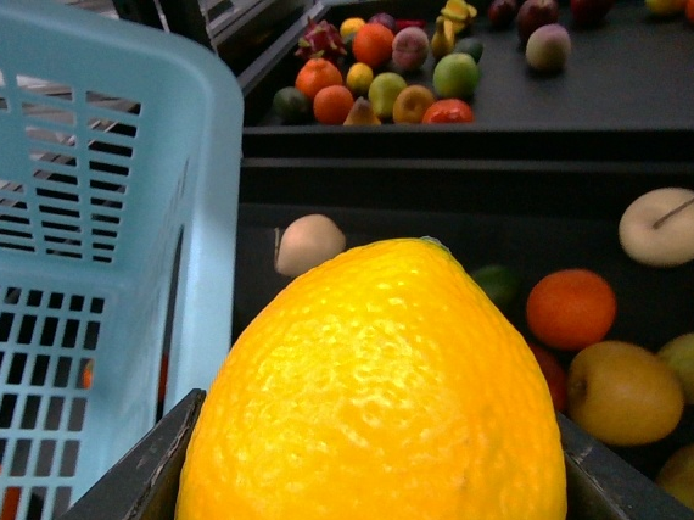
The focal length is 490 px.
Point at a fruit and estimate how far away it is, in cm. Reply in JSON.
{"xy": [347, 451], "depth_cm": 6.3}
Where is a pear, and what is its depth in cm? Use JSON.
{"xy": [361, 115], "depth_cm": 85.9}
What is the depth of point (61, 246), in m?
0.313
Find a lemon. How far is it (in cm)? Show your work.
Pixel: (361, 73)
Edge pixels: (353, 93), (364, 64)
Size in pixels = √((364 − 353)² + (93 − 64)²) = 31 px
True size ≈ 5.6 cm
Depth = focal length × true size / size in pixels = 490 × 5.6 / 31 = 88.5 cm
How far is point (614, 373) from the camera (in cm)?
40.3
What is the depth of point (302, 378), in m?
0.067
